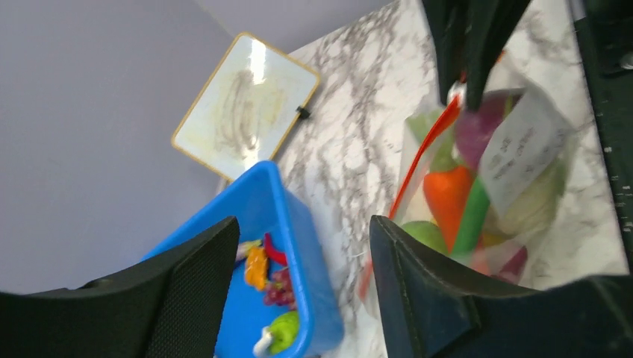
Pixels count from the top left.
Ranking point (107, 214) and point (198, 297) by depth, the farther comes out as point (107, 214).
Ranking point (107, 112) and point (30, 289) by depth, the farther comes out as point (107, 112).
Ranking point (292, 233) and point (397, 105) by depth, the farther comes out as point (397, 105).
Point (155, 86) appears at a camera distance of 29 inches.
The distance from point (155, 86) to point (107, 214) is 12 inches.
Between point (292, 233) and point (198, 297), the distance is 13 inches.
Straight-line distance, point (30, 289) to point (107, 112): 13 inches.
